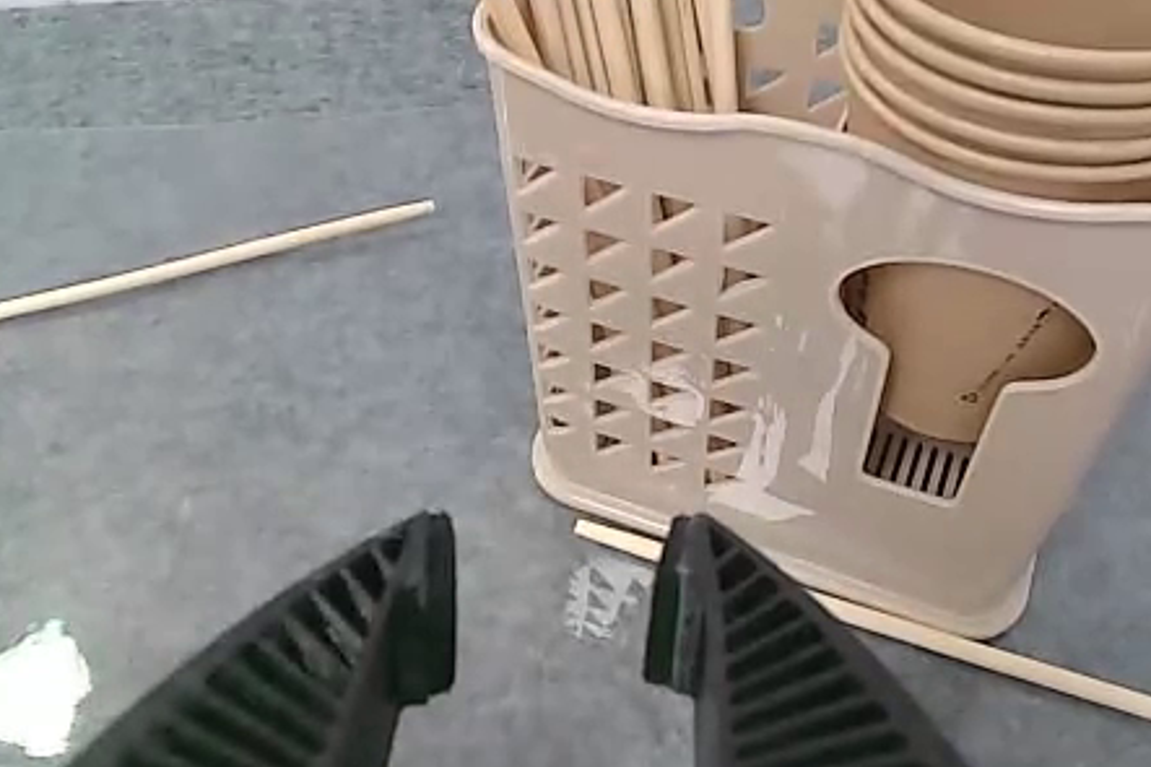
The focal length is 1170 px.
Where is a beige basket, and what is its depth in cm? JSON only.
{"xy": [710, 378], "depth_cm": 27.5}
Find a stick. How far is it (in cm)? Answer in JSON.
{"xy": [172, 271], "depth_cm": 41.1}
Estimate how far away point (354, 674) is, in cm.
10.2
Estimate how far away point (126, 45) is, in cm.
49.9
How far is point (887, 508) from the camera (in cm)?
28.4
